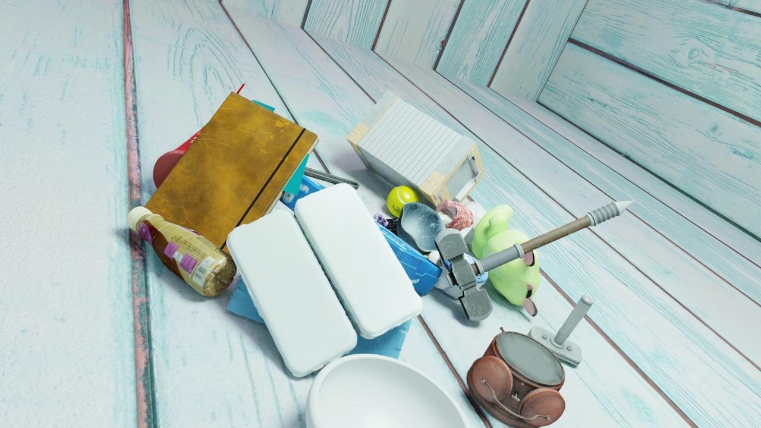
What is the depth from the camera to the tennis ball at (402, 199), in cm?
111.6
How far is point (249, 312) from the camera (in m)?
0.682
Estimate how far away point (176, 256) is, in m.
0.681
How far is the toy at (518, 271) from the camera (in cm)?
99.4
